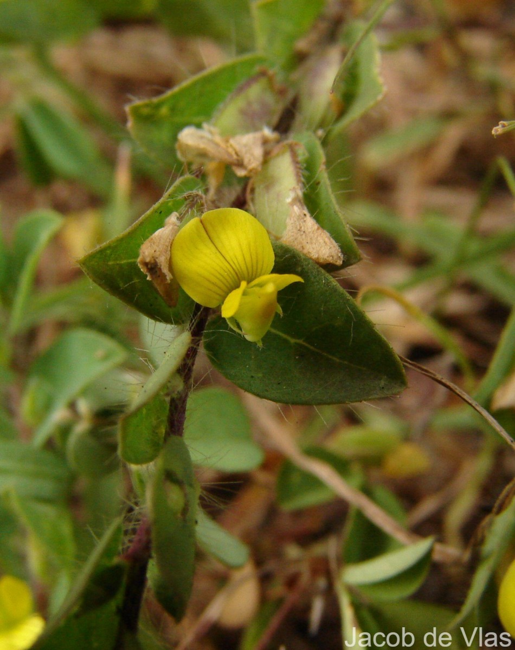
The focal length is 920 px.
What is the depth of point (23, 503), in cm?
9.6
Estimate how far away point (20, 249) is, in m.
0.107
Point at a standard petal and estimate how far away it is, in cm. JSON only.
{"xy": [201, 266], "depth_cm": 7.3}
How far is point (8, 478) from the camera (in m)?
0.095
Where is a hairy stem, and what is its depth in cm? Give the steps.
Position in the image: (144, 527)
Edges: (118, 649), (201, 309)
Span in pixels = √((201 − 118)² + (649 − 309)²) = 350 px
True span ≈ 2.8 cm
Depth = focal length × true span / span in pixels = 920 × 2.8 / 350 = 7.4 cm
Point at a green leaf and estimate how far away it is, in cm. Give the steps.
Position in the image: (309, 345)
Edges: (206, 329), (397, 358)
Span in pixels = √((397 − 206)² + (358 − 329)²) = 193 px
True span ≈ 1.6 cm
Depth = focal length × true span / span in pixels = 920 × 1.6 / 193 = 7.6 cm
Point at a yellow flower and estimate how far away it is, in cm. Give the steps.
Position in the image: (230, 268)
Edges: (194, 219), (270, 324)
Span in pixels = √((270 − 194)² + (324 − 219)²) = 130 px
True span ≈ 1.0 cm
Depth = focal length × true span / span in pixels = 920 × 1.0 / 130 = 7.1 cm
